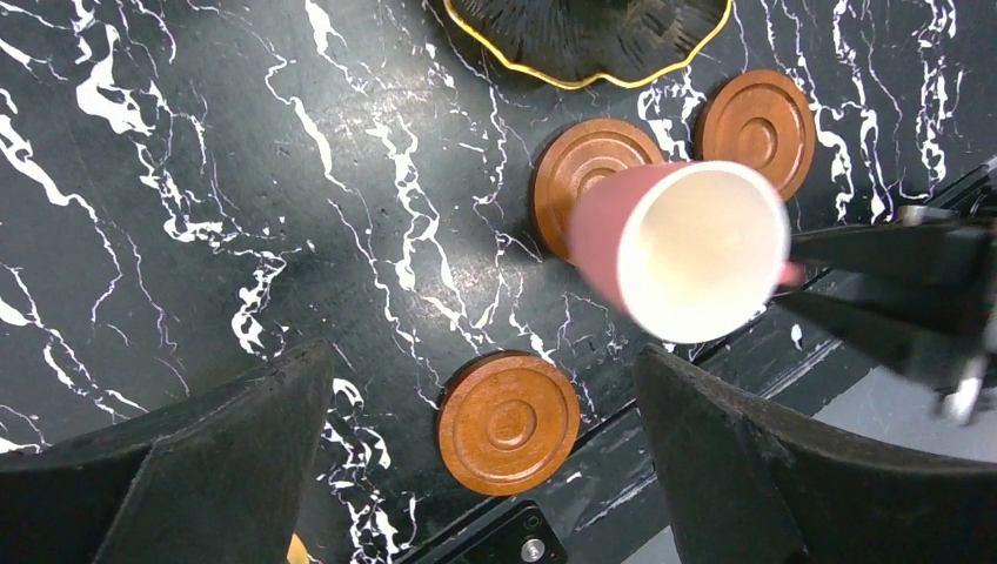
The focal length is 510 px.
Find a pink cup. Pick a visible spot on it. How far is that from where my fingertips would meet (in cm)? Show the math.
Where the fingertips would meet: at (481, 347), depth ≈ 14.9 cm
Pink cup: at (680, 223), depth ≈ 28.0 cm
Ahead = object depth - fingertip depth = 28.0 - 14.9 = 13.1 cm
Right of the fingertips ≈ 10.8 cm
Down from the fingertips ≈ -5.3 cm
Straight-line distance = √(ahead² + right² + down²) = √(13.1² + 10.8² + (-5.3)²) = 17.8 cm
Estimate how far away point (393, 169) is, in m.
0.332
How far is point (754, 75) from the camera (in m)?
0.385
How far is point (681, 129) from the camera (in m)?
0.388
